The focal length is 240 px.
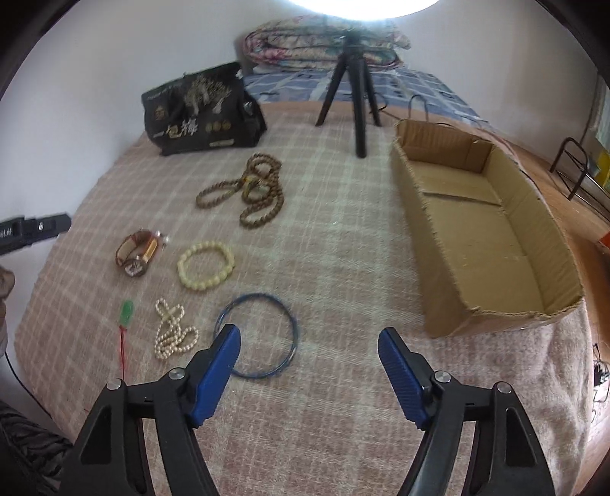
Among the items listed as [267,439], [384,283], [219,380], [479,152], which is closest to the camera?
[219,380]

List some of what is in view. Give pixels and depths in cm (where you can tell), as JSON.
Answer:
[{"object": "long wooden bead string", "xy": [250, 191]}, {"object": "tripod", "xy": [356, 87], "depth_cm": 25.7}, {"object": "small pearl strand", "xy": [172, 334]}, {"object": "cream bead bracelet", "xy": [206, 265]}, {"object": "thin bangle", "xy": [257, 336]}, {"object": "cardboard box", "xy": [492, 267], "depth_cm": 18.0}]

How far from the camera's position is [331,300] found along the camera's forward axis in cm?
18.6

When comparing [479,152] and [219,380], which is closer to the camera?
[219,380]

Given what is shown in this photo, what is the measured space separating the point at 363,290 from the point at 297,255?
0.07m

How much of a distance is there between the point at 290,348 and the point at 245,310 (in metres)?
0.05

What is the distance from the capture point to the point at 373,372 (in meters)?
0.15

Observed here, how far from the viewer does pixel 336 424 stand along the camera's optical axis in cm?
13.4

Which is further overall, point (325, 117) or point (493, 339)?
point (325, 117)

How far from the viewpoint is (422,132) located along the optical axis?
0.819 ft

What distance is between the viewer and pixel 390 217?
0.23 meters

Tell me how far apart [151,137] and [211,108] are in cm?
16.1

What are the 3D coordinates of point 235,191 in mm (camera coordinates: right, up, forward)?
(-90, 92, 274)

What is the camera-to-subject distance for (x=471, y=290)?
0.557 feet

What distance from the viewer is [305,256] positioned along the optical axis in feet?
0.69

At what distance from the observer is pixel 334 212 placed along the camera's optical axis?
0.789 feet

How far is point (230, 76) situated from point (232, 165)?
0.14 metres

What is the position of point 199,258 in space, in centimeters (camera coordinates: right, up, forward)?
(-10.9, 0.7, 22.1)
